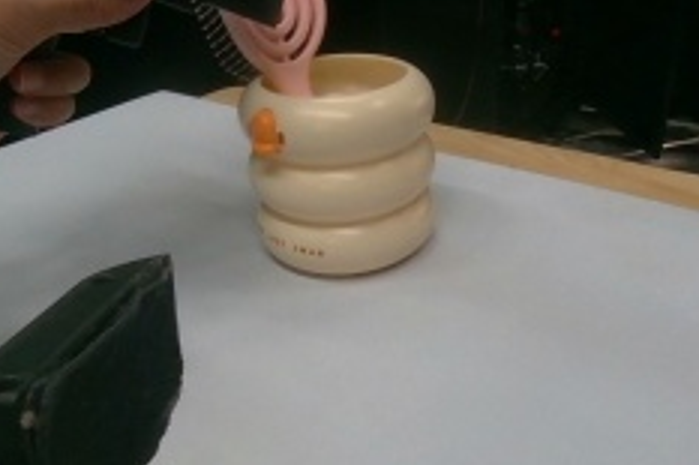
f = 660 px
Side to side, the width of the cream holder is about 9.5 cm.
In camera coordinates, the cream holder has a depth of 31.0 cm.
